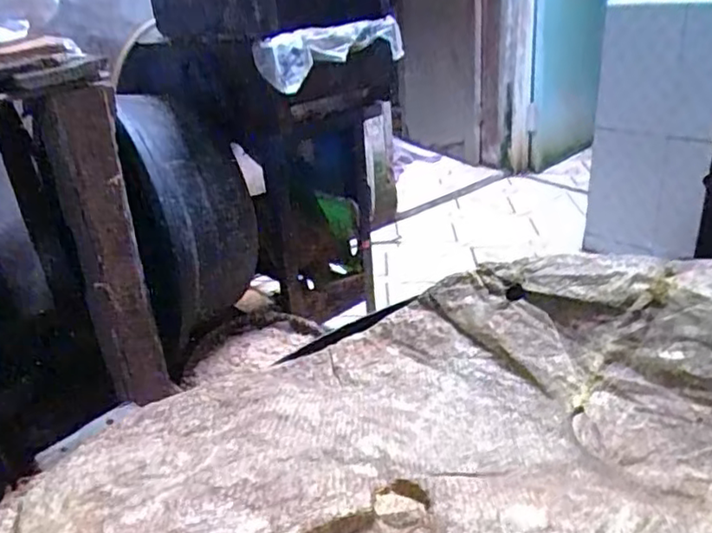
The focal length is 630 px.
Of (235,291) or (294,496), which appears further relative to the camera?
(235,291)

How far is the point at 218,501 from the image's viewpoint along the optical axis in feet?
0.762

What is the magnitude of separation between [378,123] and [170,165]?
1.133 metres

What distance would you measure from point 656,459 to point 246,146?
1413mm

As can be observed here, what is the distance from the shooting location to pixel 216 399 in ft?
1.113

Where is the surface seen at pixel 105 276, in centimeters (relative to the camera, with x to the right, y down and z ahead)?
(-45.1, 1.9, 113.4)

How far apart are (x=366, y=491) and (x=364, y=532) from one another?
1.8 centimetres

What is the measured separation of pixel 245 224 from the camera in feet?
5.181

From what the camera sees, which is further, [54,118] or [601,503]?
[54,118]

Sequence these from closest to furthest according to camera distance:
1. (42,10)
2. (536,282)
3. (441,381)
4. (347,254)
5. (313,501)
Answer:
(313,501) < (441,381) < (536,282) < (42,10) < (347,254)

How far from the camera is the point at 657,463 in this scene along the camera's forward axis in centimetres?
36.2

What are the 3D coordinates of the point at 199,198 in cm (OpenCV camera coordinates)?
(-32.4, -14.2, 131.0)

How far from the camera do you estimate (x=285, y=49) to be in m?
1.263

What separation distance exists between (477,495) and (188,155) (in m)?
1.113

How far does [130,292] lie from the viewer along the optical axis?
3.799 feet

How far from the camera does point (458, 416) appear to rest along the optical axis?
39.0cm

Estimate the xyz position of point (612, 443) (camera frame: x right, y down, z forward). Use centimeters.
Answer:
(14.9, 10.3, 36.8)

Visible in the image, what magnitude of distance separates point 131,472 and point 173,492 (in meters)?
0.026

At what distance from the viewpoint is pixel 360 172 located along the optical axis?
1.661 metres

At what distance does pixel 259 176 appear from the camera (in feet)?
5.629

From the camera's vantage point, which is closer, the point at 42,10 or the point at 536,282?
the point at 536,282

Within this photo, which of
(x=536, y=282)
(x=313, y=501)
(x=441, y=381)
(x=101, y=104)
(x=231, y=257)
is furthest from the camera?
(x=231, y=257)

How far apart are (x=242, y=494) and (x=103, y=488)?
2.17 inches
